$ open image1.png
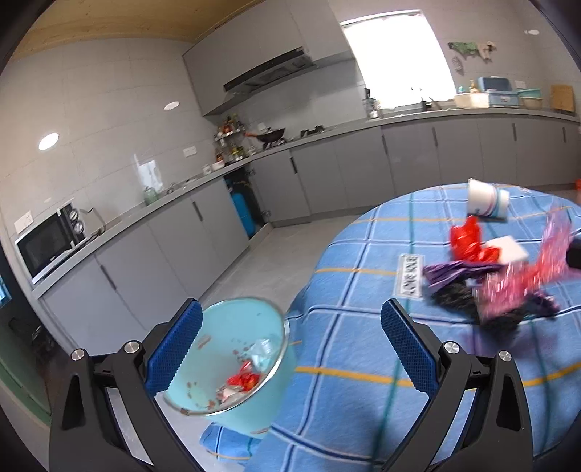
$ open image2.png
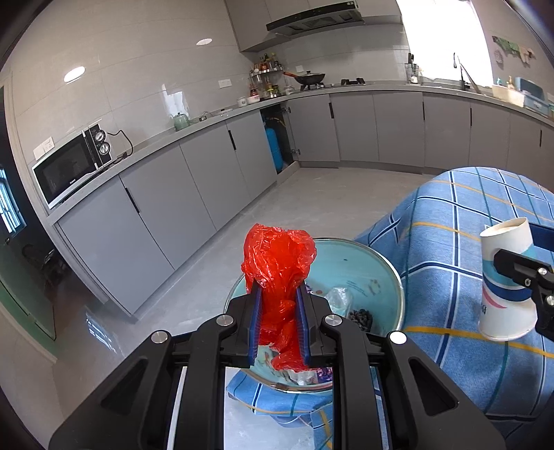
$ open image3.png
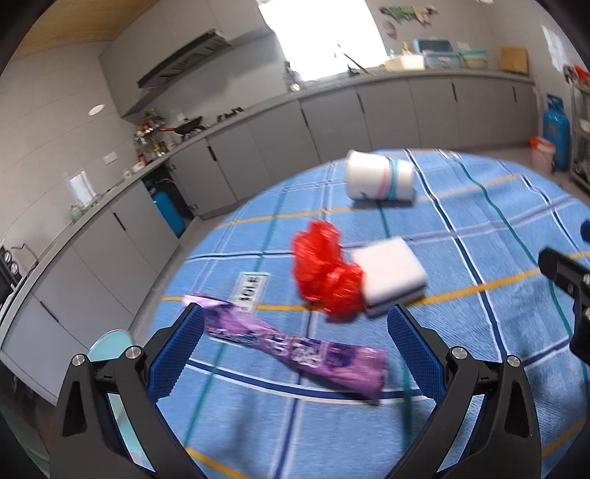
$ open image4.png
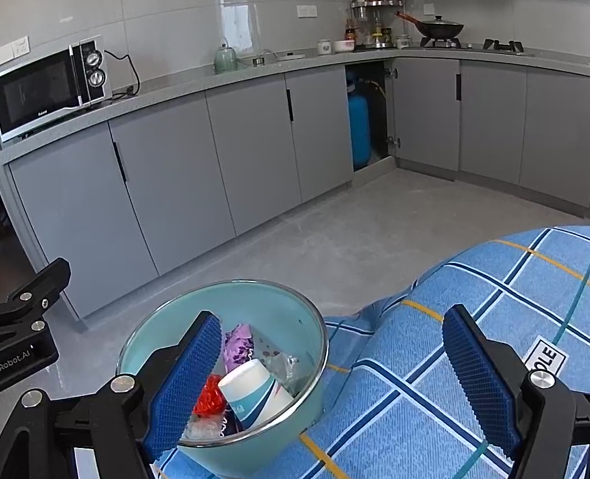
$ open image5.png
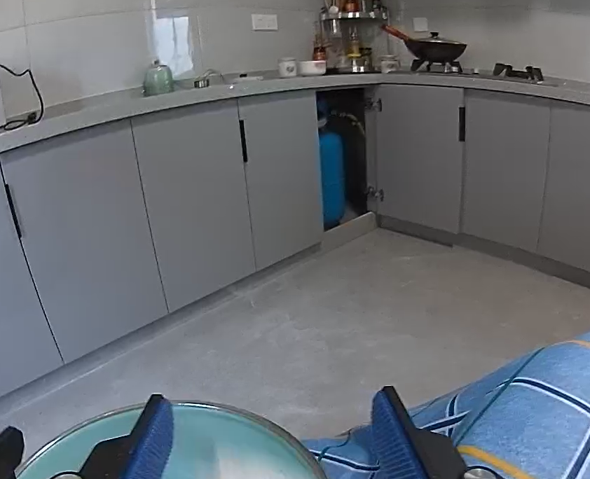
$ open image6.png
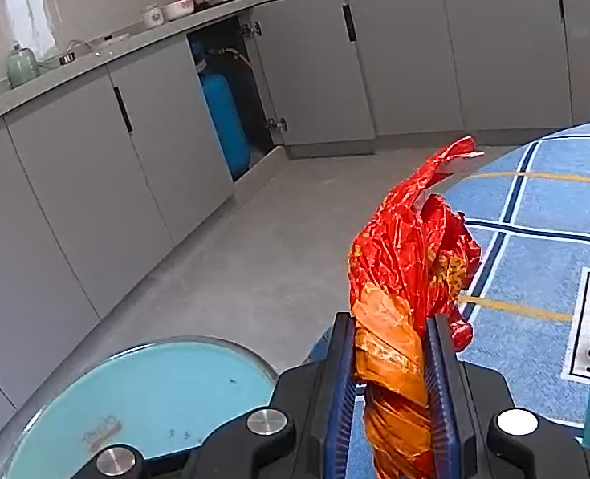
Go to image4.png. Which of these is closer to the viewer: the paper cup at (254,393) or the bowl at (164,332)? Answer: the paper cup
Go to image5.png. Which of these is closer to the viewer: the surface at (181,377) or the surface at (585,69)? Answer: the surface at (181,377)
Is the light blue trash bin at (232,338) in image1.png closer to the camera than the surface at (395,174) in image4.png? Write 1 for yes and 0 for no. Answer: 1
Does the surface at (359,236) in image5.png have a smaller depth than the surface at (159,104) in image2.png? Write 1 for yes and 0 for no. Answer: 0
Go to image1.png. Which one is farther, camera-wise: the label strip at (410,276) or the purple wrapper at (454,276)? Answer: the label strip
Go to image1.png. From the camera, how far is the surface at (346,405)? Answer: roughly 0.147 metres
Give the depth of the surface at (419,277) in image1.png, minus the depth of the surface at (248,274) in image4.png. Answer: -1.187 metres
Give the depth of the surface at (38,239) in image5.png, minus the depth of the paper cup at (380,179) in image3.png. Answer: 0.747 metres
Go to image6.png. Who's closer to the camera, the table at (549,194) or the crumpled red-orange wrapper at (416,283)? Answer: the crumpled red-orange wrapper
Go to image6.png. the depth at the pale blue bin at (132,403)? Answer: roughly 0.371 metres
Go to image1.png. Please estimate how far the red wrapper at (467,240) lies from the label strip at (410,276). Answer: roughly 0.092 metres
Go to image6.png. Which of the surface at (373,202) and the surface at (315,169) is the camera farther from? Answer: the surface at (315,169)
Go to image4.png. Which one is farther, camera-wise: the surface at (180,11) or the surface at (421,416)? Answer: the surface at (180,11)
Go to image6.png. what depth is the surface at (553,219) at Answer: roughly 0.319 metres
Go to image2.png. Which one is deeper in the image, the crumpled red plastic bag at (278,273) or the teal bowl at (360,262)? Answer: the teal bowl
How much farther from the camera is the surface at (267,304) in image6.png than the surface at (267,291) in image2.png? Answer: 1.319 metres
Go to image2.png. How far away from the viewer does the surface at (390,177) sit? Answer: roughly 1.623 metres
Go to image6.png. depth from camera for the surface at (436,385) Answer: roughly 0.088 metres
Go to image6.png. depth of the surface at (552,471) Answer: roughly 0.060 metres
